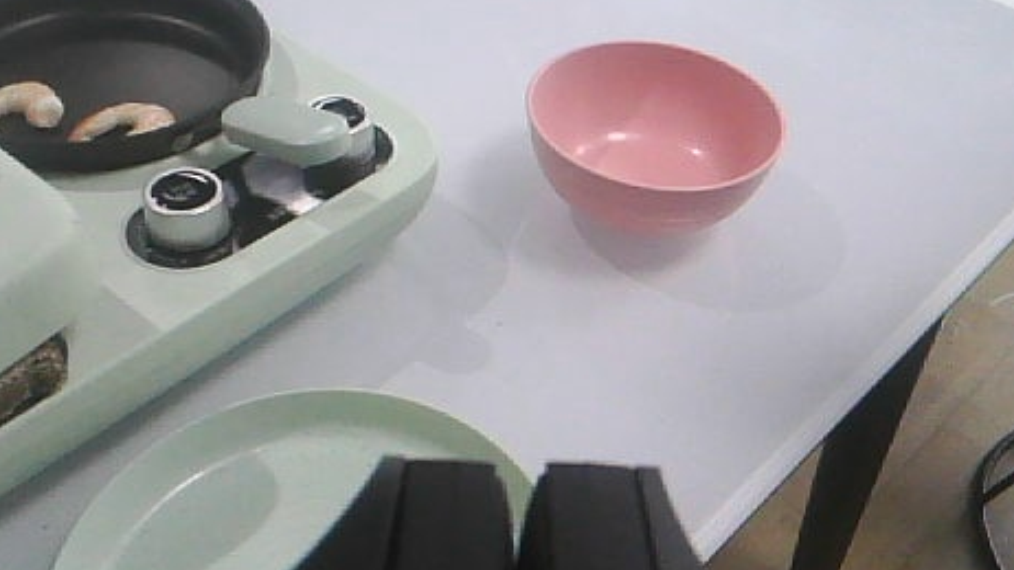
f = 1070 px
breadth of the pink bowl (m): 0.13
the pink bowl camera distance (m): 0.61
